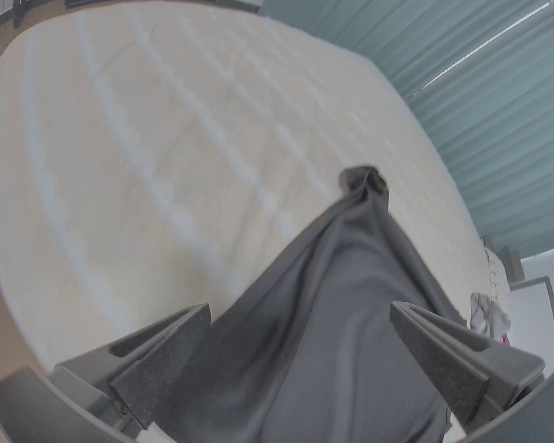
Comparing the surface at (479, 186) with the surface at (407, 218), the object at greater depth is the surface at (479, 186).
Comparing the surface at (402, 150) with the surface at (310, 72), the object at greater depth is the surface at (402, 150).
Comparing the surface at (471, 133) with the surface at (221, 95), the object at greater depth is the surface at (471, 133).
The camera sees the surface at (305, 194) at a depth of 216mm.
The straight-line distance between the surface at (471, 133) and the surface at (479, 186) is 406mm.
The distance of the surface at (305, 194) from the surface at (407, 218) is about 251mm.
